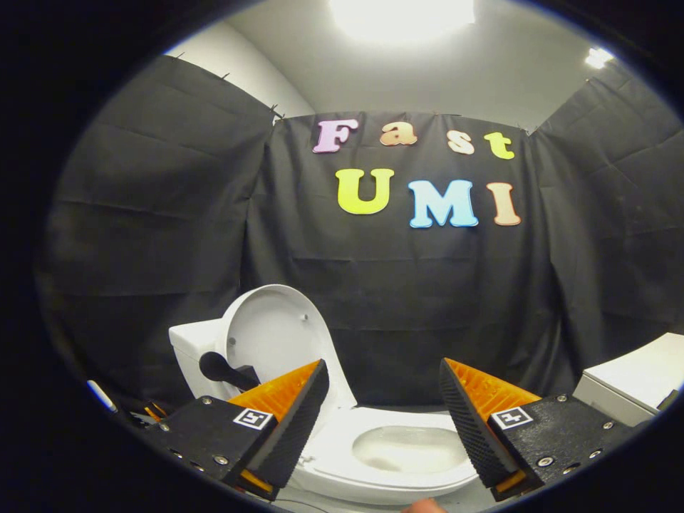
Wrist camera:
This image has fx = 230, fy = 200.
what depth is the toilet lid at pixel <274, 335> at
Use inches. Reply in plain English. From the lens, the toilet lid at pixel <274, 335> is about 16.5 inches away.
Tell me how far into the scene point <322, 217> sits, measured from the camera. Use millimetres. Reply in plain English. The estimated depth of point <322, 217> from the camera is 1229 millimetres.
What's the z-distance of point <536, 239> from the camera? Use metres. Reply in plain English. Measured from the camera, point <536, 239> is 0.896 metres away.
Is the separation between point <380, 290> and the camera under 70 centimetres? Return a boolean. false
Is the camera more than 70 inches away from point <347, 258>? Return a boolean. false
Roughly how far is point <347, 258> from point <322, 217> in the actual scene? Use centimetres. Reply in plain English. The vector from point <347, 258> to point <322, 217> has a length of 28.8 centimetres.
